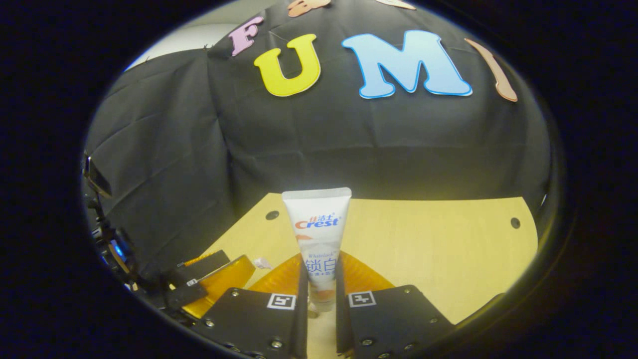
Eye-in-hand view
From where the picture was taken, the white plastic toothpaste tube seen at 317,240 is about 10.5cm away.
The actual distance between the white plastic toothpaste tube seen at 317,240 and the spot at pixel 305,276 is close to 3.7cm.
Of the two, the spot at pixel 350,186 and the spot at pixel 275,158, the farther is the spot at pixel 275,158.
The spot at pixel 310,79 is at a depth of 46.6cm.
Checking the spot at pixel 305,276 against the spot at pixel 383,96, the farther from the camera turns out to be the spot at pixel 383,96.
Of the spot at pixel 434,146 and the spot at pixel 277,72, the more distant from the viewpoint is the spot at pixel 277,72.
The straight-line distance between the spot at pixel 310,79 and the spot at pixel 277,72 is 17.0cm.
